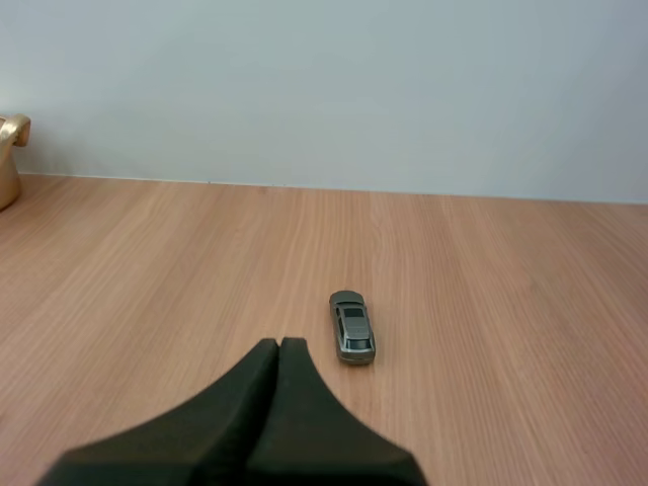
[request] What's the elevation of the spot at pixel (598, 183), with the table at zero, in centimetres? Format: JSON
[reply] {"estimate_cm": 2.3}
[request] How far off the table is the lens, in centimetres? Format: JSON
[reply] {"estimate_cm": 22.4}
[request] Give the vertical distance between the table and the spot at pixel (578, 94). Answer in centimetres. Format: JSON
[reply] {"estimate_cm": 12.2}
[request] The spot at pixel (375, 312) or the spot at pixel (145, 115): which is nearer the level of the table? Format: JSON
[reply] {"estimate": "spot at pixel (375, 312)"}
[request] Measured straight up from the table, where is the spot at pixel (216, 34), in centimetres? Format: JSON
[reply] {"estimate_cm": 16.8}
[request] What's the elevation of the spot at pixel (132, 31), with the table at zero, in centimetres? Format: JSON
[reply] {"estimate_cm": 16.8}
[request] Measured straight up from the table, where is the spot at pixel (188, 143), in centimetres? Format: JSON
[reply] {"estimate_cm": 5.1}
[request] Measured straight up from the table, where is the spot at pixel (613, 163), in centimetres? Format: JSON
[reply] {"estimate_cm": 4.9}
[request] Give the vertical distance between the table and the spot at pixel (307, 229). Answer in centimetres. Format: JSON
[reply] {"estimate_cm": 0.0}
